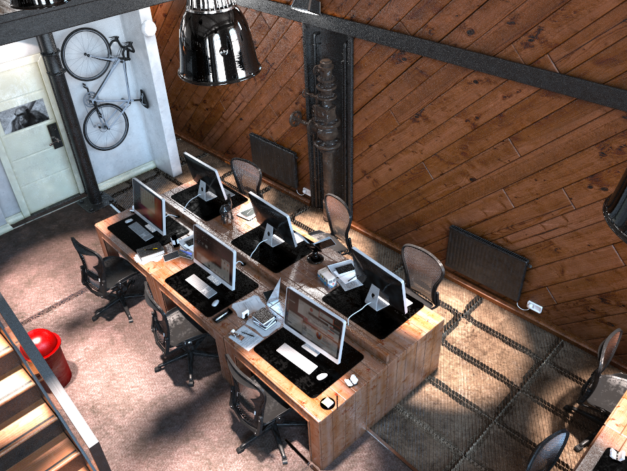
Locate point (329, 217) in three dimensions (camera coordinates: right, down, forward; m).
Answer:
(0.20, -0.23, 7.34)

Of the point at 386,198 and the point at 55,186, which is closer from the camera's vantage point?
the point at 386,198

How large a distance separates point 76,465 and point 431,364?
3487mm

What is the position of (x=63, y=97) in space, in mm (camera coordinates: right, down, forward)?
(-3417, -1885, 8049)

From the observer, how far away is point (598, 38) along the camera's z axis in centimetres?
490

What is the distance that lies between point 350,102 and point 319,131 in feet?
1.99

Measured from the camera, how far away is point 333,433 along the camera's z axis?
5.21 metres

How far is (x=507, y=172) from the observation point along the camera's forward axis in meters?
6.15

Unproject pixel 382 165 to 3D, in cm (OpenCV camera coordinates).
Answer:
(87, -89, 744)

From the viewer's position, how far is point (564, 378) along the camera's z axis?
6113 millimetres

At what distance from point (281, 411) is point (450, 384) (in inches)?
74.1

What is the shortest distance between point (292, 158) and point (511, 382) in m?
4.34

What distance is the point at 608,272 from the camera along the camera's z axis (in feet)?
19.1

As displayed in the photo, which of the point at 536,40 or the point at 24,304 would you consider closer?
the point at 536,40

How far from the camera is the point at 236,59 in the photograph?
2981 millimetres

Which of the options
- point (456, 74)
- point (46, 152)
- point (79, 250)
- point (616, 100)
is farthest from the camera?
point (46, 152)

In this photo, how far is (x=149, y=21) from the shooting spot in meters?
8.25

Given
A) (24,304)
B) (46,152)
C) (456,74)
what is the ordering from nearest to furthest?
(456,74) < (24,304) < (46,152)

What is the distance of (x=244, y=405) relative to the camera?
5.24 meters

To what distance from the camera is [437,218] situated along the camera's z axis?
23.6ft

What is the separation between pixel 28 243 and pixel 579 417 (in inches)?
290

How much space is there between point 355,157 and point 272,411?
3668 millimetres

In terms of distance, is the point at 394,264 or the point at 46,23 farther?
the point at 394,264
